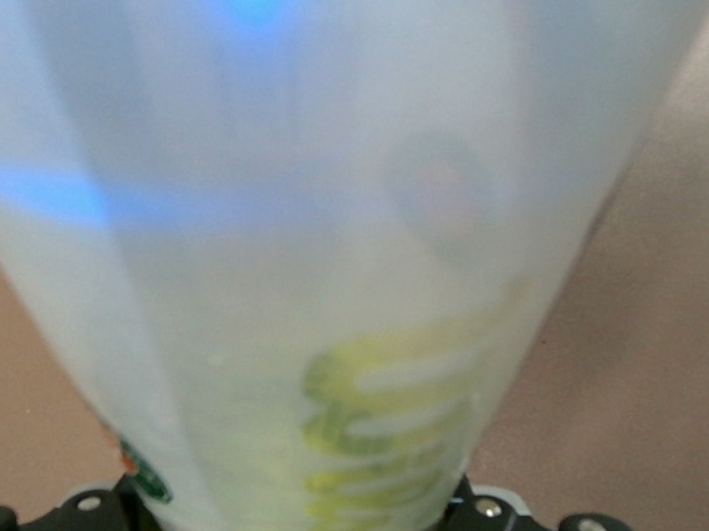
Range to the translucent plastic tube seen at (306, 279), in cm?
12.8 cm

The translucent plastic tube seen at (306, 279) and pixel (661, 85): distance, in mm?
316 mm

